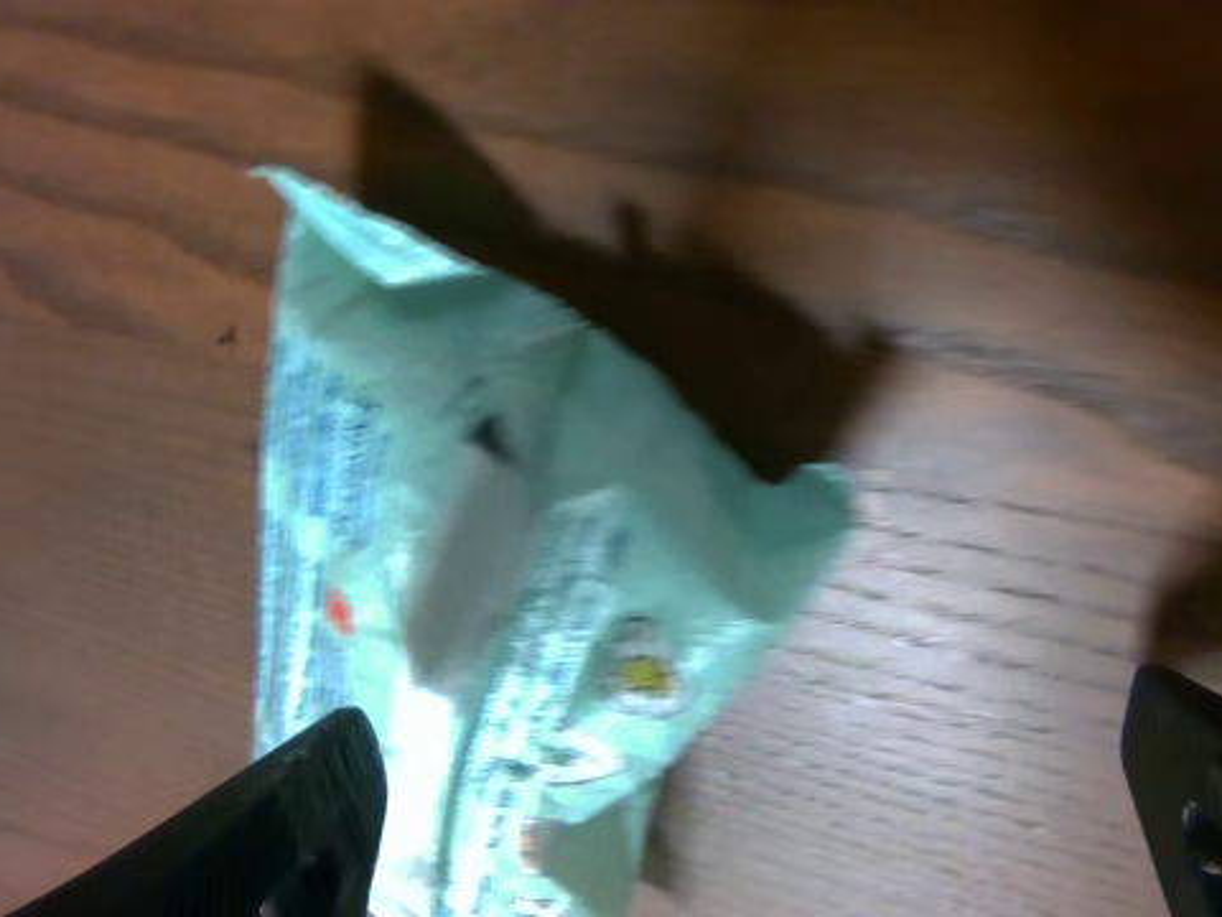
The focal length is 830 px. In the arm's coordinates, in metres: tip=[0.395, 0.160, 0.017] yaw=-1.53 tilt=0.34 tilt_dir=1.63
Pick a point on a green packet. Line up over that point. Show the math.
Green packet: pixel (505, 441)
Spot straight below the gripper: (788, 625)
Offset right in the image ≈ -0.025 m
Offset up in the image ≈ 0.035 m
Image right, in the arm's axes = (cos(yaw), sin(yaw)) = (cos(-1.53), sin(-1.53)) = (0.041, -0.999)
Image up, in the arm's axes = (-sin(yaw), cos(yaw)) = (0.999, 0.041)
Move = offset right × image right + offset up × image up = -0.025 × (0.041, -0.999) + 0.035 × (0.999, 0.041) = (0.034, 0.026) m
Goal = tip + move = (0.395, 0.160) + (0.034, 0.026) = (0.429, 0.186) m
Length of the move = √(0.034² + 0.026²) = 0.043 m
Already lined up (within 0.02 m)? 0.043 ≥ 0.02, so no
